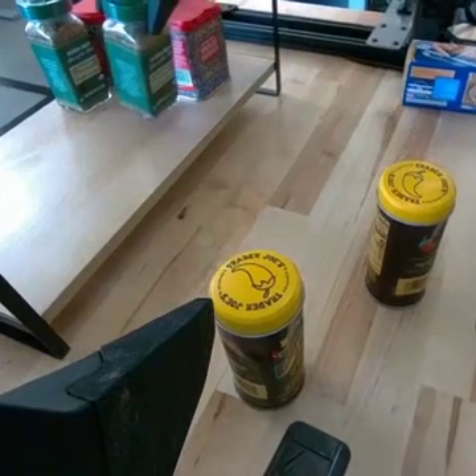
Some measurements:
(1) Treating the picture as a map oriented with south at the top, which is further south: the yellow-lidded jar @ (255, 291) or the green-lidded spice jar @ (56, 31)?
Solution: the green-lidded spice jar
(2) If the yellow-lidded jar @ (255, 291) is tapped gently on its left side as the camera sees it, so it shifts a bit, are the green-lidded spice jar @ (56, 31) and the yellow-lidded jar @ (255, 291) closer together or further apart afterwards?
Solution: further apart
(3) Panning a tight window horizontally from the green-lidded spice jar @ (56, 31) toward the yellow-lidded jar @ (255, 291): is that a pan to the right or left?
Solution: right
(4) Under the convention that brightness falls off with distance from the lens in a depth image, which object shows up more dimly, the yellow-lidded jar @ (255, 291) or the green-lidded spice jar @ (56, 31)?
Solution: the green-lidded spice jar
